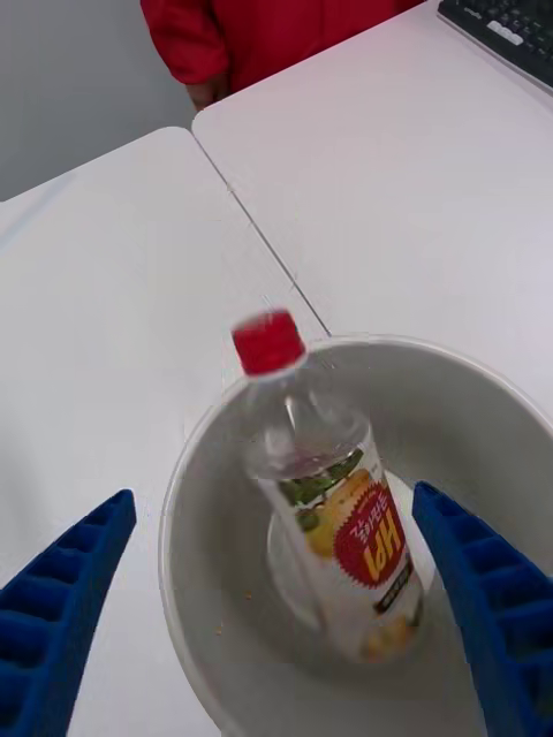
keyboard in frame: yes
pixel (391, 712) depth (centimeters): 22.6
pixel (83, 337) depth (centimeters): 52.6
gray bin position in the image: (219, 609)
